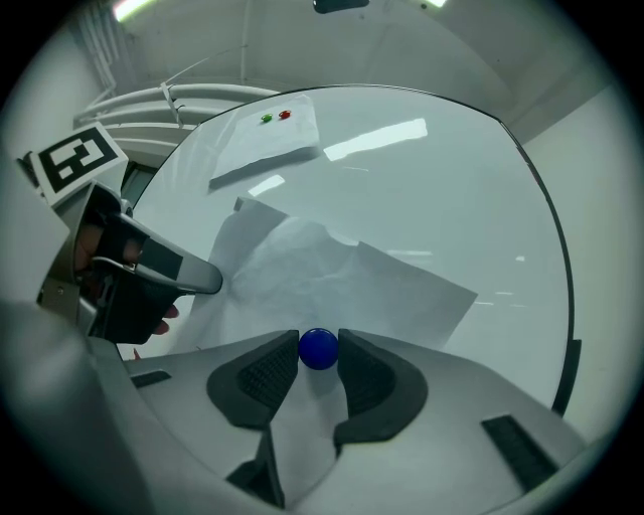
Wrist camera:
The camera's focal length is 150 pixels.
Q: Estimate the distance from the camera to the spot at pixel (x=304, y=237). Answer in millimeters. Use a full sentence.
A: From the look of it, the spot at pixel (x=304, y=237) is 137 mm from the camera.
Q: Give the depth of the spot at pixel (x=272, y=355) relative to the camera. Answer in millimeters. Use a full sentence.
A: Measured from the camera, the spot at pixel (x=272, y=355) is 73 mm away.
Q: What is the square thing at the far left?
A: a black and white marker tag
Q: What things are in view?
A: white table, paper sheets, small colored objects, grippers, hand, marker tag
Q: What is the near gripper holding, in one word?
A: ball
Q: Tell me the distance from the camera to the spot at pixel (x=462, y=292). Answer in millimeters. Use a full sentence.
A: The spot at pixel (x=462, y=292) lies at roughly 105 mm from the camera.
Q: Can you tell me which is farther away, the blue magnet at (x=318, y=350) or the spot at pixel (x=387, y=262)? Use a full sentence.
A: In terms of distance to the camera, between the blue magnet at (x=318, y=350) and the spot at pixel (x=387, y=262) the larger belongs to the spot at pixel (x=387, y=262).
